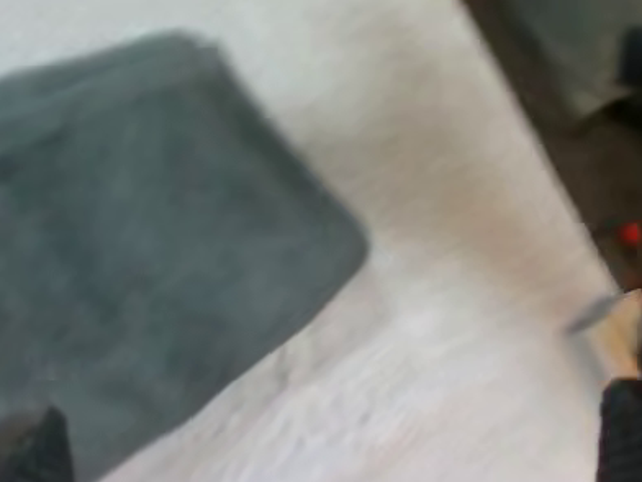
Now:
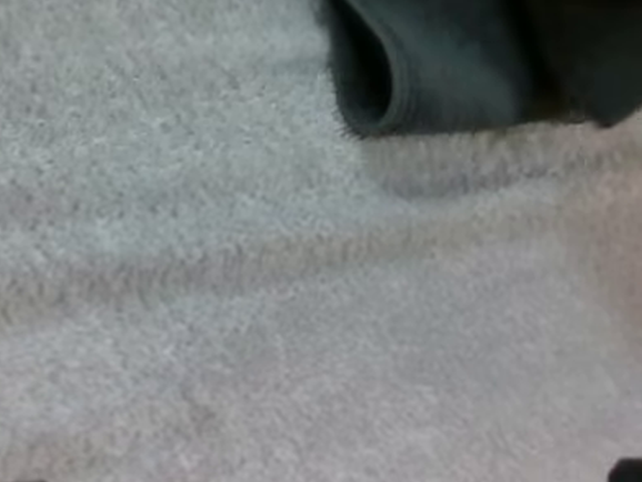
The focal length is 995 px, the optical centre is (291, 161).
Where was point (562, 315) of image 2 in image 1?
out of view
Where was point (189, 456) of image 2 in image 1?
out of view
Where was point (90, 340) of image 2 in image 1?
out of view
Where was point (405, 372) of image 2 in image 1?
out of view
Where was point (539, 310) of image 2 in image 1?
out of view
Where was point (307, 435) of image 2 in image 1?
out of view
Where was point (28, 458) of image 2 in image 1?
out of view
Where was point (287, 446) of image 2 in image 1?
out of view
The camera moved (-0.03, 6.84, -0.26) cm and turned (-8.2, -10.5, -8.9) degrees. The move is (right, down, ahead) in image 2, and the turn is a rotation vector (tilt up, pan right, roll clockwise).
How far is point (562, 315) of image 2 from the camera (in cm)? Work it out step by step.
In image 1: out of view, so can't triangulate
Depth ≈ 40.5 cm
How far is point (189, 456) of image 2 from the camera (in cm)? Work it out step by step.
In image 1: out of view, so can't triangulate
Depth ≈ 29.7 cm
